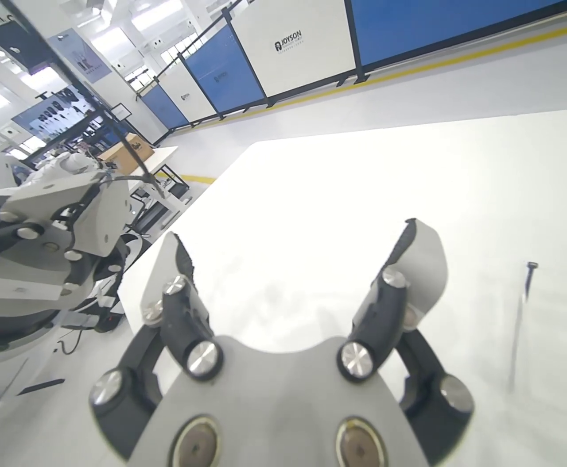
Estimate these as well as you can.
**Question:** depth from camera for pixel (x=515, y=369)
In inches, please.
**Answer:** Approximately 6.1 inches

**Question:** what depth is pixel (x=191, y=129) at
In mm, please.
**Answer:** Approximately 3845 millimeters

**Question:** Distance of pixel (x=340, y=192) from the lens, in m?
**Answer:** Approximately 0.359 meters

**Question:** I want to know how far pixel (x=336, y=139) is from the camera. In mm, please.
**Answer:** Approximately 469 millimeters

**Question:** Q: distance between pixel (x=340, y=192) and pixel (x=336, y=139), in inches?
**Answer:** Approximately 7.0 inches

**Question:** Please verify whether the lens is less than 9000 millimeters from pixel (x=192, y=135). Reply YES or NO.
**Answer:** YES

